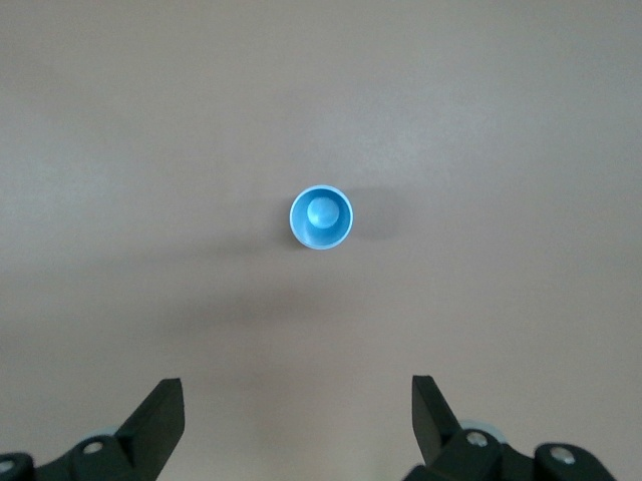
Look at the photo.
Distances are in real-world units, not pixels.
1. Can you estimate how far the point at (254, 252) is from the point at (353, 410)?
30.6 cm
2. Can you estimate how far the point at (269, 220) is from the point at (259, 274)?
8.5 cm
3. Can you estimate how far the point at (431, 298) is from the point at (132, 110)?
53.3 cm
4. Camera distance of the point at (431, 298)?
59.9 cm
5. What's the camera depth reading for the point at (132, 110)?
57.4 cm
6. How far is the point at (353, 410) from me, looking through this camera?
63.4 cm
7. How far is the point at (259, 274) from where the picture was taken?
60.5 cm
8. From the camera's point of view, is the point at (269, 220) more than 100 cm away? Answer yes or no.
no
